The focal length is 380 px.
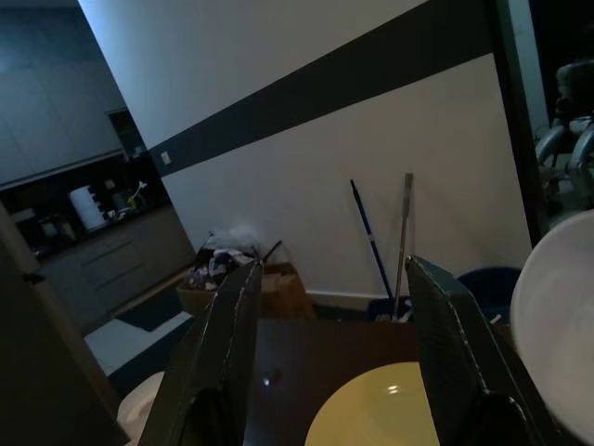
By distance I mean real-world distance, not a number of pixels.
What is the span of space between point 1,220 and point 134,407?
980 millimetres

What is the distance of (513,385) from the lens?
0.217 ft

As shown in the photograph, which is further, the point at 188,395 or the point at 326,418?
the point at 326,418

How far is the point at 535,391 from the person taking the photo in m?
0.066

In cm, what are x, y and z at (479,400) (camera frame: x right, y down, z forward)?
(3.2, 3.1, 6.6)

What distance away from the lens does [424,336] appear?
0.092 metres

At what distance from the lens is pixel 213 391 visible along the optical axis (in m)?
0.066

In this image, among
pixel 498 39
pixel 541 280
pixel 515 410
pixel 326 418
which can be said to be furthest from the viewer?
pixel 498 39

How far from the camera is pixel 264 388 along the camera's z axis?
0.564 meters

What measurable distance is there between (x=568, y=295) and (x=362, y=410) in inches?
10.18

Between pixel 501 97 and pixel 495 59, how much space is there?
4.38 inches

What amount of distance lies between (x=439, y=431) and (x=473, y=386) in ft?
0.073

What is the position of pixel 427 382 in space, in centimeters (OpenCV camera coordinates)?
(3.1, 3.8, 9.0)

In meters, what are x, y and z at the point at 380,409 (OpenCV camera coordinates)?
(0.094, 0.218, 0.438)

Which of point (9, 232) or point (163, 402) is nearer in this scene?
point (163, 402)

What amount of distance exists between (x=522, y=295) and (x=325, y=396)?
1.023ft

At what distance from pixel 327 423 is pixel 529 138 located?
3.668 ft

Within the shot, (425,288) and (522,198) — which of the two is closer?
(425,288)

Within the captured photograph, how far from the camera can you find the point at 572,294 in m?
0.299

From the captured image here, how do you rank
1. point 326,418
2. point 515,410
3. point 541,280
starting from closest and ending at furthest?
point 515,410
point 541,280
point 326,418

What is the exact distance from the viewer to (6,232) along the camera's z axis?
3.780ft

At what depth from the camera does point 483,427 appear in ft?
0.221

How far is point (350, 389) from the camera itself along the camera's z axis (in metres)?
0.462
